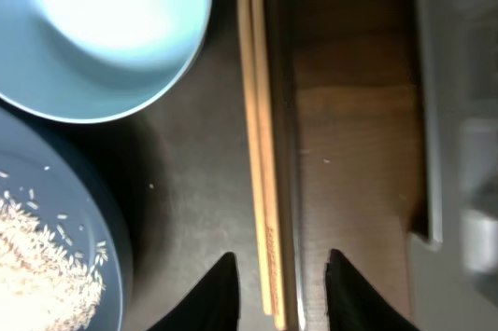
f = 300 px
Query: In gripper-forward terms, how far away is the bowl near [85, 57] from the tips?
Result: 10.6 cm
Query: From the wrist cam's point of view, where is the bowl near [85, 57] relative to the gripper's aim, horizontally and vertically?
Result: 10.8 cm to the left, 5.7 cm up
